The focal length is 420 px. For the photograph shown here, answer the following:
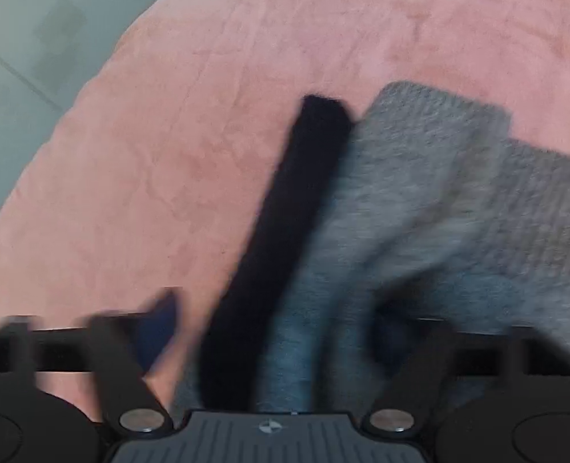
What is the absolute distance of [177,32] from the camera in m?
0.383

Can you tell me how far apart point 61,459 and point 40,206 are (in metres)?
0.388

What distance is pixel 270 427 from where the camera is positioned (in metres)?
0.063

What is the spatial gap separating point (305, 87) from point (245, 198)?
8.1cm

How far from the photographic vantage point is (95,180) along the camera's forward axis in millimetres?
333

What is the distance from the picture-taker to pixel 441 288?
141 millimetres

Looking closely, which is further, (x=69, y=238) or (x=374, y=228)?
(x=69, y=238)

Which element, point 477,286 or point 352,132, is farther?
point 352,132

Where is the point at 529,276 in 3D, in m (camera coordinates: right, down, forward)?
(0.093, 0.019, 0.143)

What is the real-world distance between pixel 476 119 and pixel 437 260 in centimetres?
8.2

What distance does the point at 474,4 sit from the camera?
217 millimetres

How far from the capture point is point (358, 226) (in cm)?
17.8

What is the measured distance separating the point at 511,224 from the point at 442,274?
0.136ft

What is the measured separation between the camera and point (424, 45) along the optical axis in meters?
0.221

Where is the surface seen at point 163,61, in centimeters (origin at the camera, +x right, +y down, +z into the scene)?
(-11.4, -15.9, 36.8)

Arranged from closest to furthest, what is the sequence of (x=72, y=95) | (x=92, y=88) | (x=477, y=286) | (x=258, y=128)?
1. (x=477, y=286)
2. (x=258, y=128)
3. (x=92, y=88)
4. (x=72, y=95)

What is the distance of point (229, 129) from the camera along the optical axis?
10.61 inches
